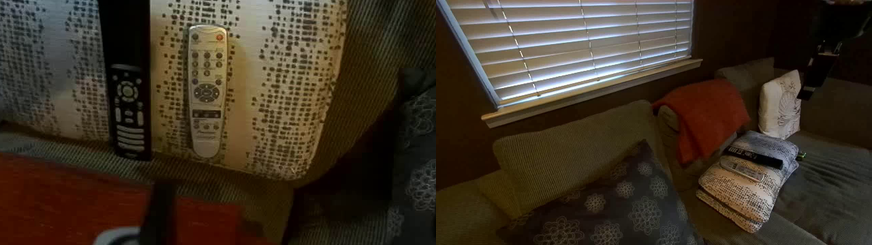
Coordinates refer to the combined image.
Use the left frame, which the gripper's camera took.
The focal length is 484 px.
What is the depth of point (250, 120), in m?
0.611
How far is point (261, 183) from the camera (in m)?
0.736
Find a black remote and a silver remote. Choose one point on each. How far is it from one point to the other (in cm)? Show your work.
Black remote: pixel (126, 77), depth ~ 58.0 cm
Silver remote: pixel (207, 90), depth ~ 57.9 cm
Gap in the image plane ~ 9.9 cm
Depth gap = 58.0 - 57.9 = 0.1 cm
Total distance = sqrt(gap in the image plane**2 + depth gap**2) = sqrt(9.9**2 + 0.1**2) = 9.9 cm
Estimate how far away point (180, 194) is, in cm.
67.5
